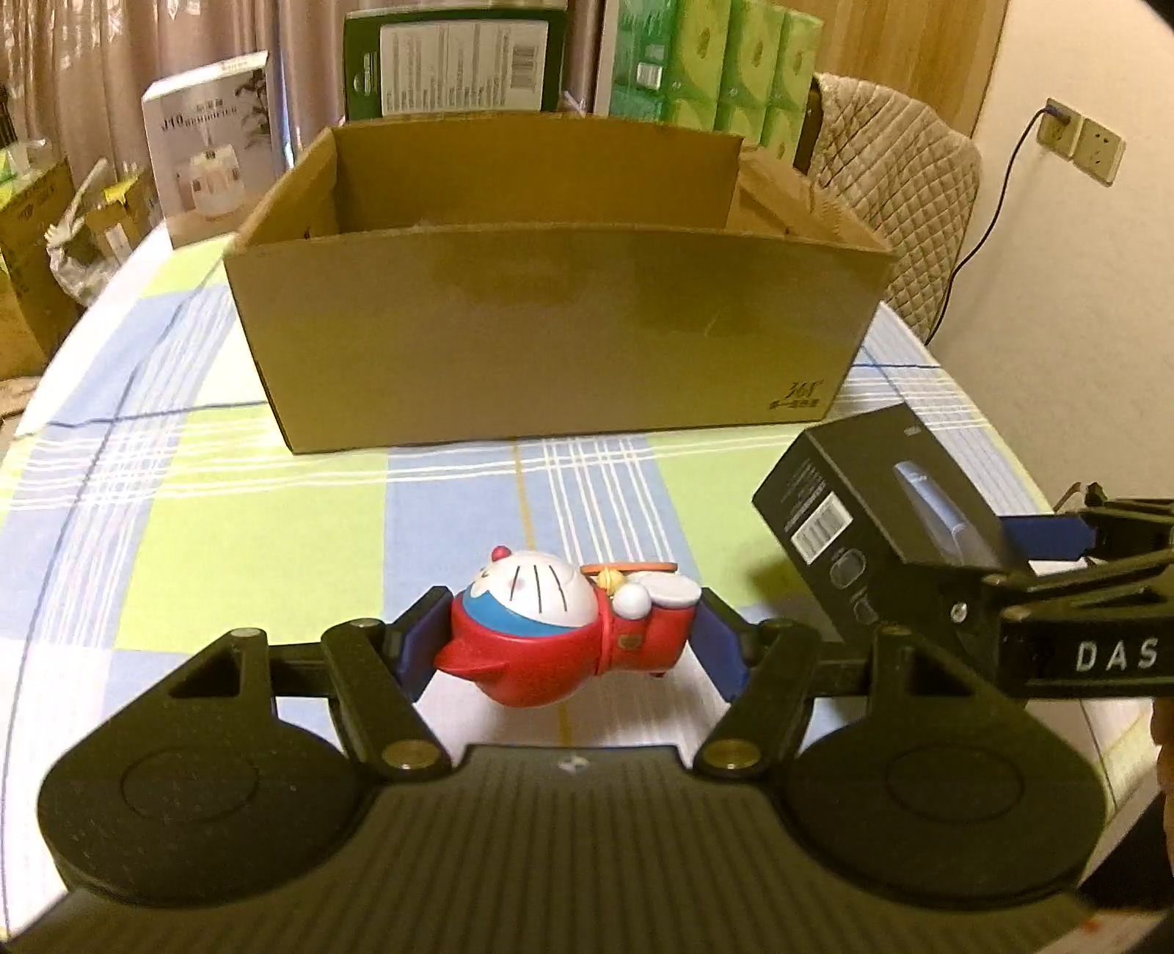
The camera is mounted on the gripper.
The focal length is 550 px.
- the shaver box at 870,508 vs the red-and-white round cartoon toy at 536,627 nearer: The red-and-white round cartoon toy
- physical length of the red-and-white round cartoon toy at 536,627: 59 millimeters
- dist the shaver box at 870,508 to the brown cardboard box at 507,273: 167 millimeters
